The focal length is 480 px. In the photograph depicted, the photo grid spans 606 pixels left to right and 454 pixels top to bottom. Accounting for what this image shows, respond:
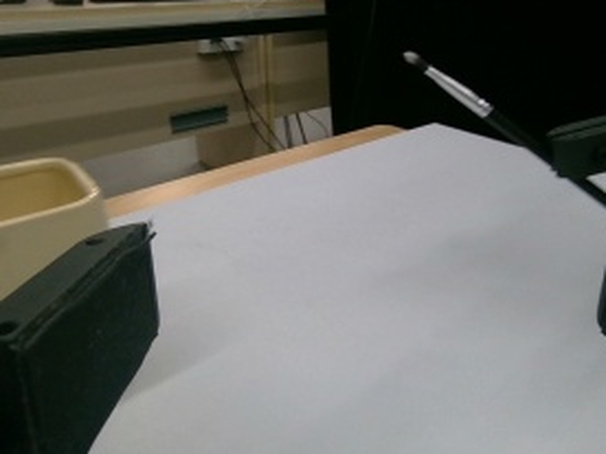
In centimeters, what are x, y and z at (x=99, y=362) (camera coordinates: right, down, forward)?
(-3.1, 2.1, 7.5)

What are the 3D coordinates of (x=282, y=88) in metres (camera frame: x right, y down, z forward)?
(-0.078, -0.526, 1.802)

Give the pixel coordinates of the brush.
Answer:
(506, 123)

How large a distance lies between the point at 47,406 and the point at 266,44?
5.742 ft

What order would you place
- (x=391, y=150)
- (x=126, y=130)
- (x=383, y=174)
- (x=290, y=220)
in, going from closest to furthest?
(x=290, y=220), (x=383, y=174), (x=391, y=150), (x=126, y=130)

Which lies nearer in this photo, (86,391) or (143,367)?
(86,391)

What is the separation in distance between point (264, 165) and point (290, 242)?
245 mm

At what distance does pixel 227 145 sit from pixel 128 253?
202.7 centimetres

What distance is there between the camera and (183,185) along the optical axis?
57.4 centimetres

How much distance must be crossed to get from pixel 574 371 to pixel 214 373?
0.688 ft

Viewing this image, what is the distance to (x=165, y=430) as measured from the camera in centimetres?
24.7

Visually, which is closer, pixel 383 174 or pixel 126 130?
pixel 383 174

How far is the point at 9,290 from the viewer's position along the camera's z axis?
225 millimetres

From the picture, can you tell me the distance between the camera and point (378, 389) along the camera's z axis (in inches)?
10.49

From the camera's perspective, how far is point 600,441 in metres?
0.231

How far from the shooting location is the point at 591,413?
0.245m

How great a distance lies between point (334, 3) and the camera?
1.449 metres

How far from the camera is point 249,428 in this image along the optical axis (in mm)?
247
